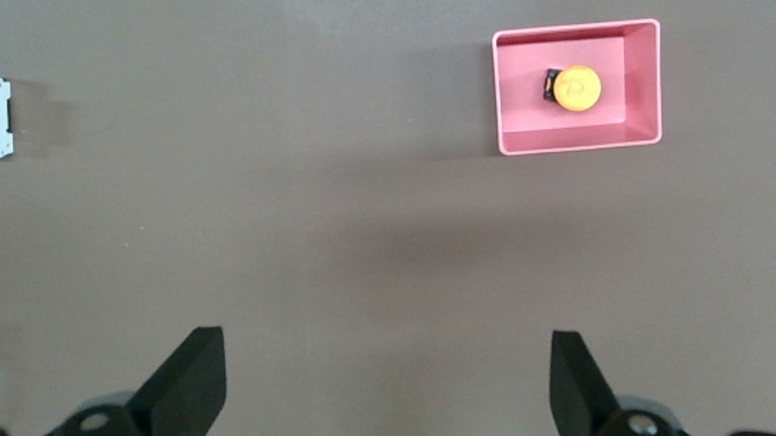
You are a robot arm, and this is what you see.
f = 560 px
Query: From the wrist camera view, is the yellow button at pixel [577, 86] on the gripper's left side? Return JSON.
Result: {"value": false}
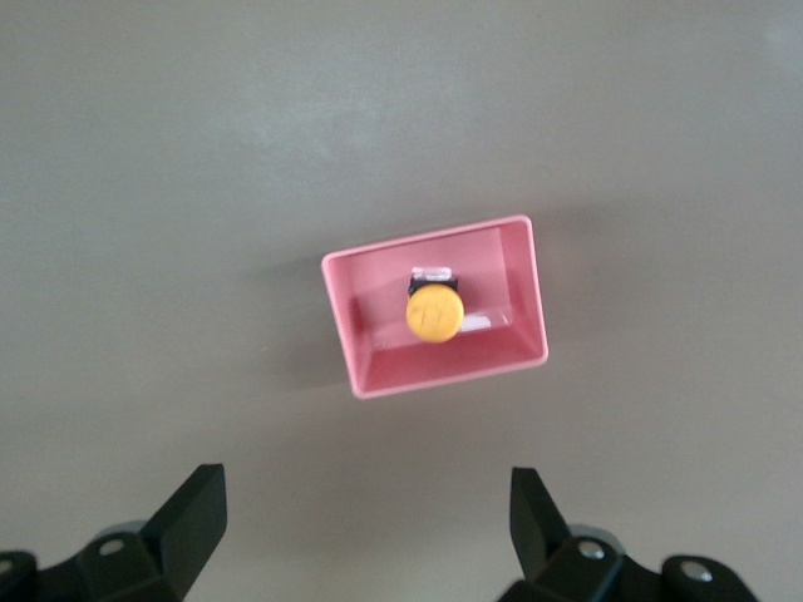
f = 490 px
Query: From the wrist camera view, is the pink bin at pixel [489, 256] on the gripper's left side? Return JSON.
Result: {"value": false}
